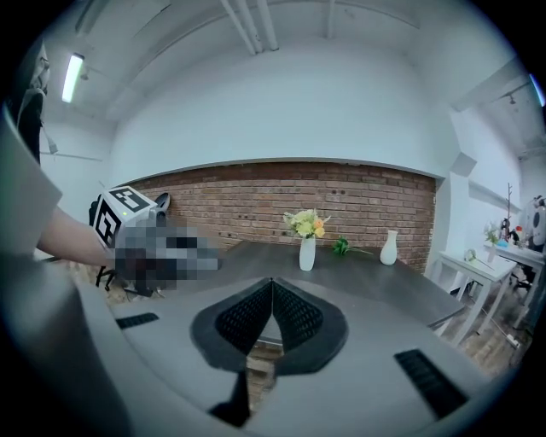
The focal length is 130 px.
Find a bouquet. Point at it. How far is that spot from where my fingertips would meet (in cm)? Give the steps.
Where the fingertips would meet: at (265, 276), depth ≈ 10.7 cm
Bouquet: at (304, 224), depth ≈ 58.3 cm
Forward = object depth - fingertip depth = 58.3 - 10.7 = 47.6 cm
Right of the fingertips ≈ 15.1 cm
Down from the fingertips ≈ -1.6 cm
Distance = √(forward² + right² + down²) = √(47.6² + 15.1² + (-1.6)²) = 50.0 cm
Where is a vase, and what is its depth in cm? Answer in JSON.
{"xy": [387, 257], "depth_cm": 60.8}
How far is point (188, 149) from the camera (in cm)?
103.9
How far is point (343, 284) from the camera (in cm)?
49.6
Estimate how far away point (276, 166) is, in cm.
103.9
